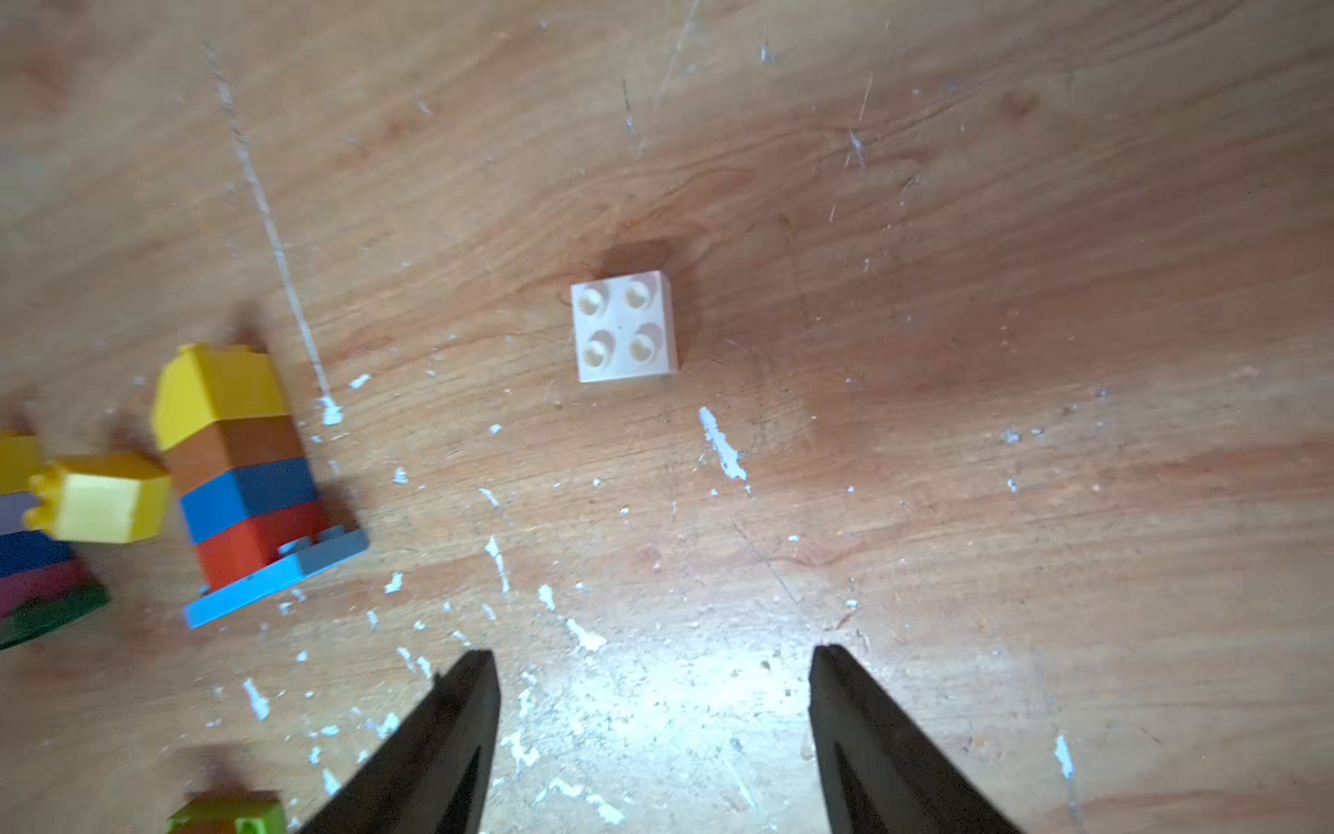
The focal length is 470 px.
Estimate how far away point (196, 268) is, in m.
0.230
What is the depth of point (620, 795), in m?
0.186
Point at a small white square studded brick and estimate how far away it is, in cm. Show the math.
Position in the image: (622, 308)
Endpoints: (574, 332), (672, 321)
Size in the image = √((672 - 574)² + (332 - 321)²) = 99 px
Physical size ≈ 3.4 cm
Distance = focal length × physical size / size in the image = 470 × 3.4 / 99 = 16.1 cm
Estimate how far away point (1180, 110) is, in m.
0.136
